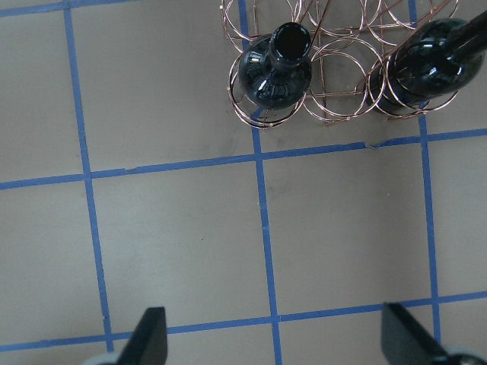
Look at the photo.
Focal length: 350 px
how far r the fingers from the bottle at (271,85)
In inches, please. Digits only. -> 8.4
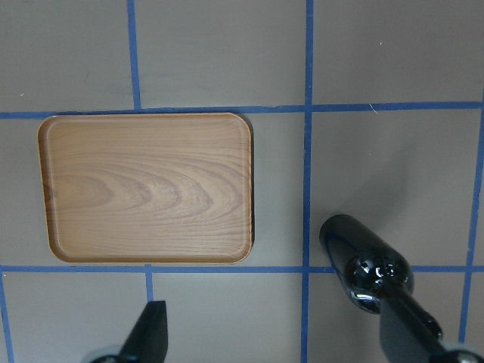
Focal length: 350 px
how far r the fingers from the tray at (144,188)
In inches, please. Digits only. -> 15.7
